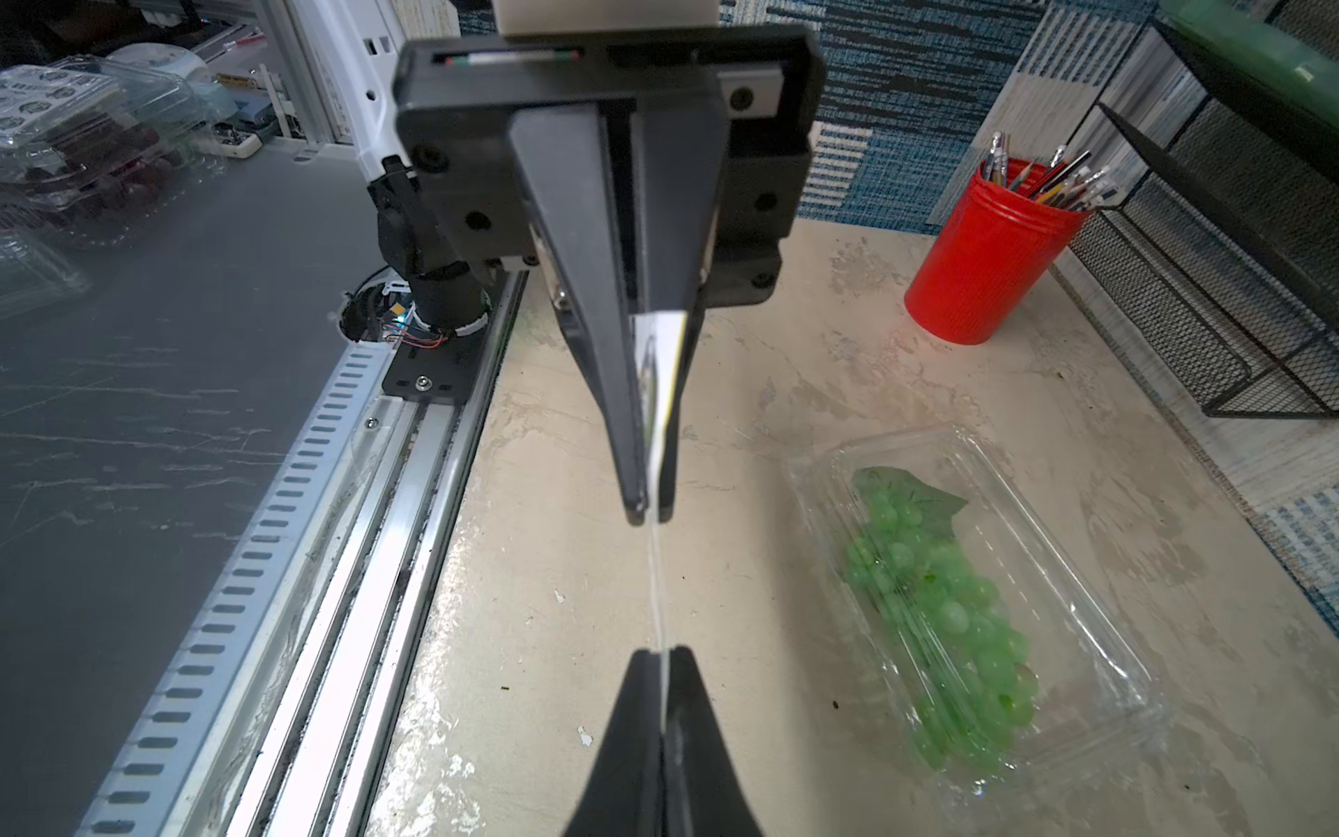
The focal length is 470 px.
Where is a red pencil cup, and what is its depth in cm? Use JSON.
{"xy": [1001, 239], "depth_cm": 46.4}
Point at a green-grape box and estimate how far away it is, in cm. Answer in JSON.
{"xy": [1025, 695], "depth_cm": 28.3}
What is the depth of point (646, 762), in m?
0.067
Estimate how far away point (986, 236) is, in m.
0.472
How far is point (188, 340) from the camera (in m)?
0.414
